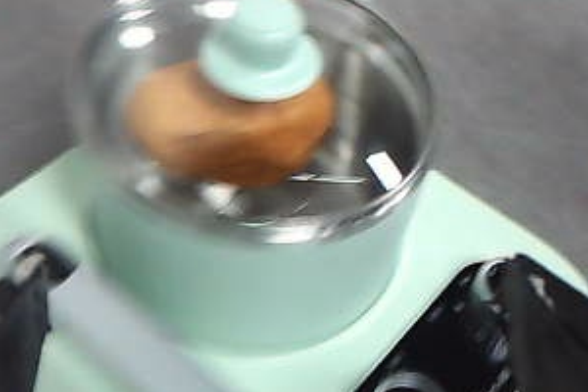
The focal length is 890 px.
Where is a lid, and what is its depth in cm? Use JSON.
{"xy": [271, 38], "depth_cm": 35.5}
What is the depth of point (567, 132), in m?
0.586
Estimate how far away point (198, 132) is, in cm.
38.0
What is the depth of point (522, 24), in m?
0.662
